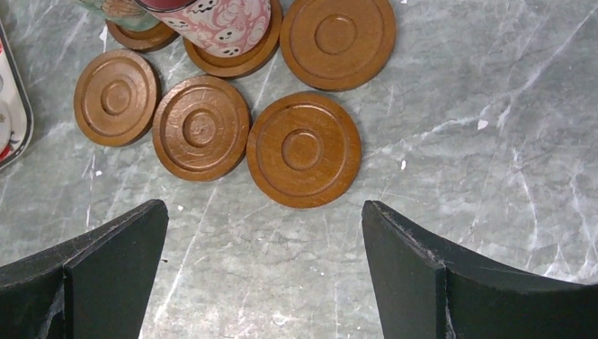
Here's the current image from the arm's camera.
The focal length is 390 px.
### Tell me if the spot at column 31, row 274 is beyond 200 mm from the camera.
Nope

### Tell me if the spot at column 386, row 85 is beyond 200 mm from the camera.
Yep

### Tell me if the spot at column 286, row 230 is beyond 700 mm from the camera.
Nope

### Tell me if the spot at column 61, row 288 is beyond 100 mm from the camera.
Nope

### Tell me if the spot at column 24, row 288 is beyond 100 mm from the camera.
Nope

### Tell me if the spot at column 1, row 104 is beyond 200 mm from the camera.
Yep

